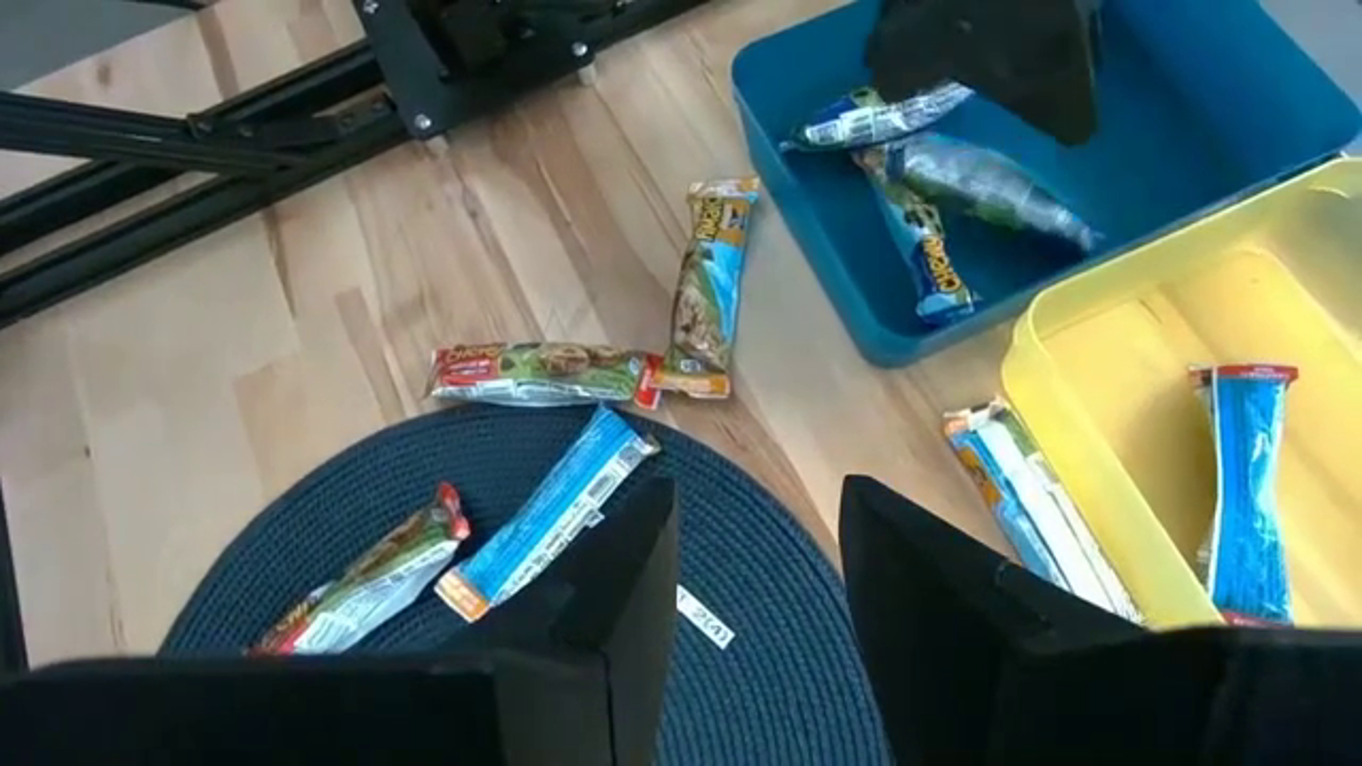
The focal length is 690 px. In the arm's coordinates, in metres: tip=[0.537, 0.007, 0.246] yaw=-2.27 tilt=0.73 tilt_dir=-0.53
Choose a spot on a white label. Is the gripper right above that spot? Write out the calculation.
White label: pixel (692, 609)
Spot straight below the gripper: (788, 595)
Gap right in the picture: about -0.046 m
Gap up in the picture: about -0.007 m
Picture right, in the arm's axes = (cos(yaw), sin(yaw)) = (cos(-2.27), sin(-2.27)) = (-0.644, -0.765)
Picture up, in the arm's axes = (-sin(yaw), cos(yaw)) = (0.765, -0.644)
Move = gap right * picture right + gap up * picture up = -0.046 * (-0.644, -0.765) + (-0.007) * (0.765, -0.644) = (0.024, 0.040) m
New position = tip + move = (0.537, 0.007) + (0.024, 0.040) = (0.561, 0.047) m
Length of the move = sqrt(0.024^2 + 0.040^2) = 0.047 m
Lined up (within 0.02 m)? 0.047 >= 0.02, so no
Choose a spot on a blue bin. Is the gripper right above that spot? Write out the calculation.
Blue bin: pixel (1222, 109)
Spot straight below the gripper: (788, 595)
Gap right in the picture: about 0.244 m
Gap up in the picture: about 0.250 m
Picture right, in the arm's axes = (cos(yaw), sin(yaw)) = (cos(-2.27), sin(-2.27)) = (-0.644, -0.765)
Picture up, in the arm's axes = (-sin(yaw), cos(yaw)) = (0.765, -0.644)
Move = gap right * picture right + gap up * picture up = 0.244 * (-0.644, -0.765) + 0.250 * (0.765, -0.644) = (0.034, -0.348) m
New position = tip + move = (0.537, 0.007) + (0.034, -0.348) = (0.571, -0.341) m
Length of the move = sqrt(0.034^2 + (-0.348)^2) = 0.350 m
Lined up (within 0.02 m)? 0.350 >= 0.02, so no
